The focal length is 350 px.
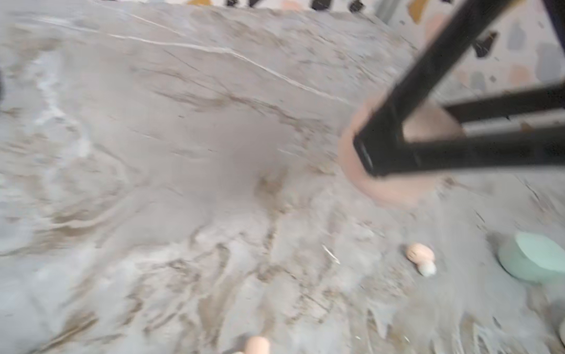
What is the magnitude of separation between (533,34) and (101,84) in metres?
0.679

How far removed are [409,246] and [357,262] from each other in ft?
0.182

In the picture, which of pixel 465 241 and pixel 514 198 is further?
pixel 514 198

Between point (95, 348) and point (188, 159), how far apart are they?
166 mm

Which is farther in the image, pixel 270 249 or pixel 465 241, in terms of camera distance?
pixel 465 241

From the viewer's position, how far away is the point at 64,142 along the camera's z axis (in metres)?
0.259

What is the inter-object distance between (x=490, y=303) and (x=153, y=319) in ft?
0.929

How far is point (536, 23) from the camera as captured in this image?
2.217ft

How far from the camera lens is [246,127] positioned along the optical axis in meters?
0.364

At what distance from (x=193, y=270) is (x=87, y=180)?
10.2cm

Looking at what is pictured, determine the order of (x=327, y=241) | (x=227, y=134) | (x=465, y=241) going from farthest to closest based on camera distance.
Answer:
(x=465, y=241) → (x=227, y=134) → (x=327, y=241)

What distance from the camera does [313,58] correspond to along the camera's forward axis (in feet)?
1.786

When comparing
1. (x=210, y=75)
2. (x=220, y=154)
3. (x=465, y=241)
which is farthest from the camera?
(x=210, y=75)

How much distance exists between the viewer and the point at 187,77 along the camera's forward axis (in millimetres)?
390

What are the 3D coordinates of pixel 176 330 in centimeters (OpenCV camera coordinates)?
(-6.3, 8.5, 19.2)

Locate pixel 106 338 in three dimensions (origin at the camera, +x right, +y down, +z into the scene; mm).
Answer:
(-98, 83, 172)

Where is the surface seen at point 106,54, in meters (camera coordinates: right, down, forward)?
(-0.184, -0.116, 0.362)

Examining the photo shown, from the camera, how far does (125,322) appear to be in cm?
18.3

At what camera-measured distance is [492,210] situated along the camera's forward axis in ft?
1.410

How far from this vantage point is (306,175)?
345 mm

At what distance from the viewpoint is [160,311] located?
0.196m

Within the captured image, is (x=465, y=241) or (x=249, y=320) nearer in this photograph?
(x=249, y=320)

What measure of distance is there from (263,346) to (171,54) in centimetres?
32.9
